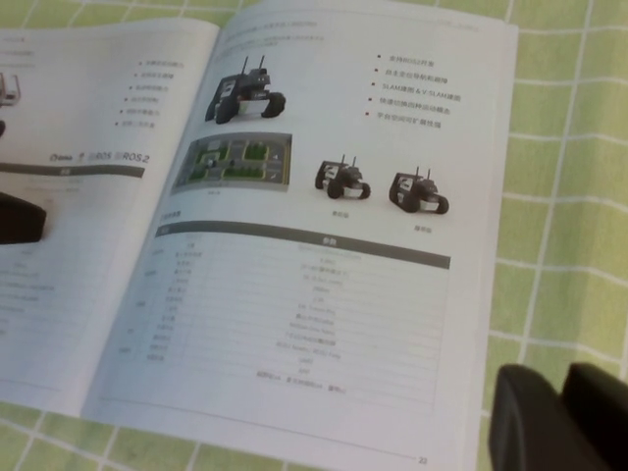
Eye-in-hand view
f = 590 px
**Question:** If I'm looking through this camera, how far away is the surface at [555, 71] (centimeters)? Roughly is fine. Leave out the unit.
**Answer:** 35

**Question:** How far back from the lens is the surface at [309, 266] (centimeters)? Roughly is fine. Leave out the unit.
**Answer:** 32

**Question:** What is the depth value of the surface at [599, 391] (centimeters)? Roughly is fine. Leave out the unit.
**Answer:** 10

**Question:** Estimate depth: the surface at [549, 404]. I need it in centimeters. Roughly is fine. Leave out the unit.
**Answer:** 10

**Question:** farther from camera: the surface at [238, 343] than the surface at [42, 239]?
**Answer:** No

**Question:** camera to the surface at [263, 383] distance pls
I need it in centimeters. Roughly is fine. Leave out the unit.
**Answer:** 30

